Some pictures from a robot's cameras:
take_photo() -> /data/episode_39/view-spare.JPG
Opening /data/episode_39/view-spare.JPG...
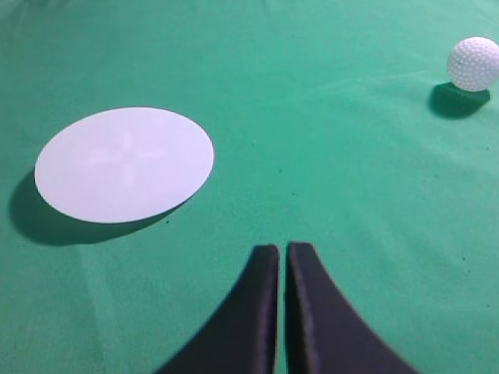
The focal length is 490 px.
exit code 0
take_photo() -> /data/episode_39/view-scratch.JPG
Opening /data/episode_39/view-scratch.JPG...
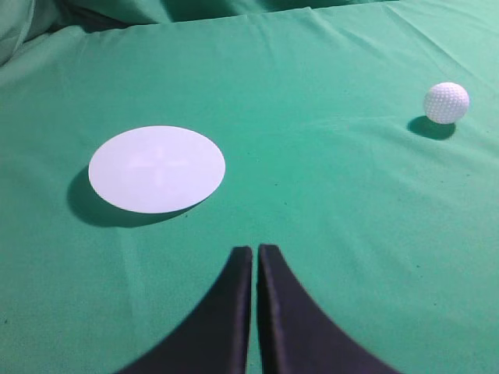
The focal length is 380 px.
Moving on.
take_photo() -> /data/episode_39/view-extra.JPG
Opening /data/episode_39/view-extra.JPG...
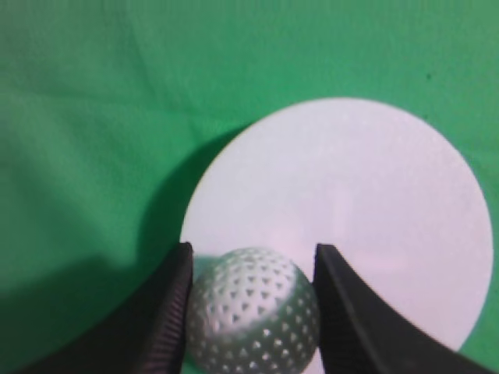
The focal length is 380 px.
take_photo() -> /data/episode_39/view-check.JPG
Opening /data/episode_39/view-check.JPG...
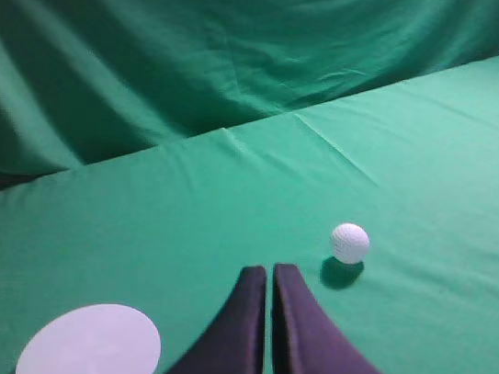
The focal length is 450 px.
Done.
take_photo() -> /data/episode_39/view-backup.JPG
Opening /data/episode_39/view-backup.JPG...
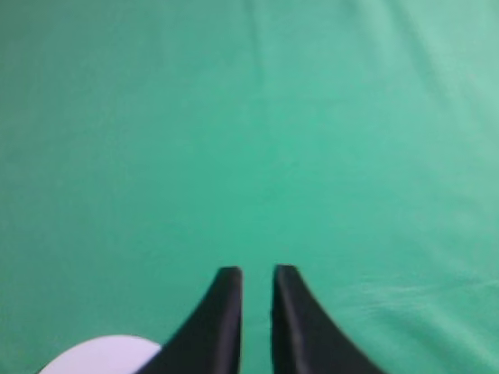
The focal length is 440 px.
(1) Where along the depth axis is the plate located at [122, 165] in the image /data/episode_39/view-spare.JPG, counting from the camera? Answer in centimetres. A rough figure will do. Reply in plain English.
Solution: Relative to the camera, the plate located at [122, 165] in the image /data/episode_39/view-spare.JPG sits at a depth of 34 centimetres.
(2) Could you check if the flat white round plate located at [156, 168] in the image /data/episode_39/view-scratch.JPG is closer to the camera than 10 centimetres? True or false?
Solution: False
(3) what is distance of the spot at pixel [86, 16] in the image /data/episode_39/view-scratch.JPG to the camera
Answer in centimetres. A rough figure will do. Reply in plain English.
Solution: The distance from the camera to the spot at pixel [86, 16] in the image /data/episode_39/view-scratch.JPG comes out to 64 centimetres.
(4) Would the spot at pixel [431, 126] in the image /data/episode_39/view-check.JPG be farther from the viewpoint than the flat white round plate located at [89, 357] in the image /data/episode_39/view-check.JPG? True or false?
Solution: True
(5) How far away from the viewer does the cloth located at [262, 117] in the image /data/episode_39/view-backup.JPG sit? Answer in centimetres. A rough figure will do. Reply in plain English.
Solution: The distance from the camera to the cloth located at [262, 117] in the image /data/episode_39/view-backup.JPG is 35 centimetres.
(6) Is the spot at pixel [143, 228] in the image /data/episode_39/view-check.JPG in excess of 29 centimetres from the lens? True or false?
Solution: True
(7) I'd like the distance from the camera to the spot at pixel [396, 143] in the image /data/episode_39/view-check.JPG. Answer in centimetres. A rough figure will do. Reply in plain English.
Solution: Along the camera's viewing axis, the spot at pixel [396, 143] in the image /data/episode_39/view-check.JPG is 66 centimetres out.
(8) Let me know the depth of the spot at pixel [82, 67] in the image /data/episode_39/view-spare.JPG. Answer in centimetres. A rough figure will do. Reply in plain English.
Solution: The image puts the spot at pixel [82, 67] in the image /data/episode_39/view-spare.JPG at a depth of 47 centimetres.
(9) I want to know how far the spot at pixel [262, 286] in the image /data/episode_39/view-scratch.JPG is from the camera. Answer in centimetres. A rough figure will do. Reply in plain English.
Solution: The distance from the camera to the spot at pixel [262, 286] in the image /data/episode_39/view-scratch.JPG is 9 centimetres.
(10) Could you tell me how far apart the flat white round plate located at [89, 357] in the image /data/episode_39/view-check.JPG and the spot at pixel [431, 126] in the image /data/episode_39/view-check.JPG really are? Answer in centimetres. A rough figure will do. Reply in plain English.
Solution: The Euclidean distance from the flat white round plate located at [89, 357] in the image /data/episode_39/view-check.JPG to the spot at pixel [431, 126] in the image /data/episode_39/view-check.JPG measures 56 centimetres.
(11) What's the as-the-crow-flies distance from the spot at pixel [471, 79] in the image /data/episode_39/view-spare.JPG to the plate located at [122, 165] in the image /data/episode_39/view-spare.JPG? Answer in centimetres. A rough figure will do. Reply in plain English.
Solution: Straight-line distance, the spot at pixel [471, 79] in the image /data/episode_39/view-spare.JPG to the plate located at [122, 165] in the image /data/episode_39/view-spare.JPG: 25 centimetres.
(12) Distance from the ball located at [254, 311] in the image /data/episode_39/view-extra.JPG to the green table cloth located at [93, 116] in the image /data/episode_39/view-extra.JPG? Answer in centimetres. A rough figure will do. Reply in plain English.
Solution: The vector from the green table cloth located at [93, 116] in the image /data/episode_39/view-extra.JPG to the ball located at [254, 311] in the image /data/episode_39/view-extra.JPG has a length of 11 centimetres.
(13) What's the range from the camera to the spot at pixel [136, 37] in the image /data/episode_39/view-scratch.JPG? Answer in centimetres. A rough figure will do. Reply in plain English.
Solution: The spot at pixel [136, 37] in the image /data/episode_39/view-scratch.JPG is at a depth of 62 centimetres.
